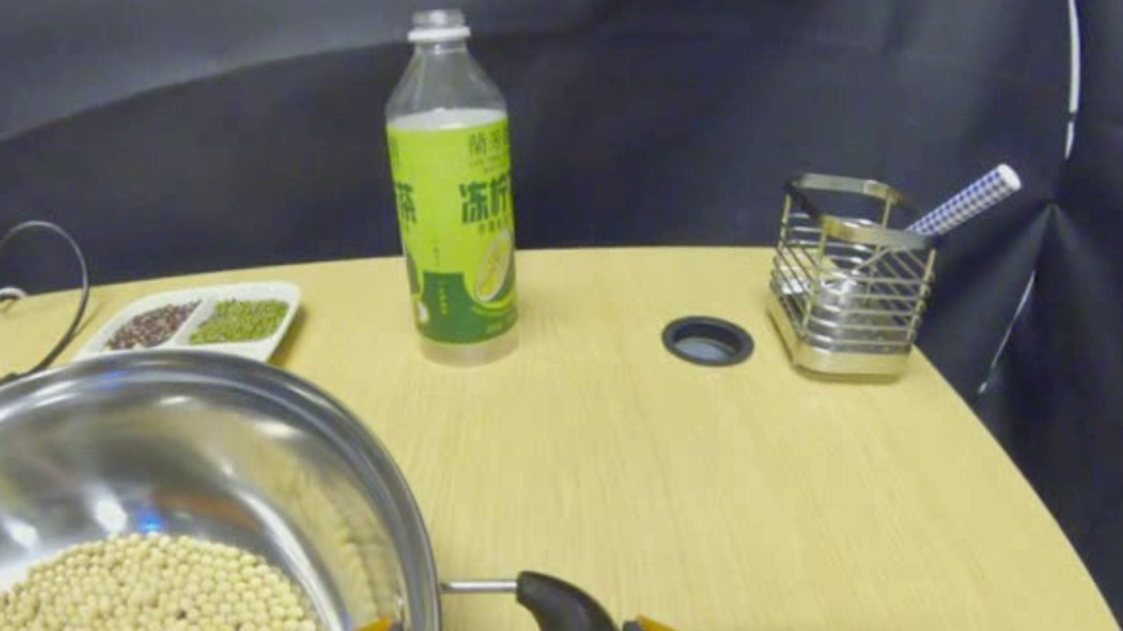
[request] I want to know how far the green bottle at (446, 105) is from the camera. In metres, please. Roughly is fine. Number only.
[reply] 0.27
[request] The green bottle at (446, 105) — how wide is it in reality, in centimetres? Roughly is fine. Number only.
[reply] 6
